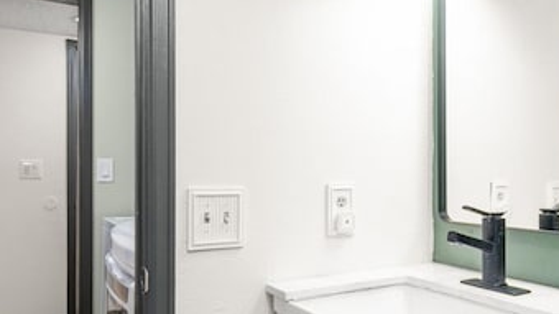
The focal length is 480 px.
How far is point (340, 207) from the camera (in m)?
1.259
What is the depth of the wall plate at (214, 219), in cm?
108.5
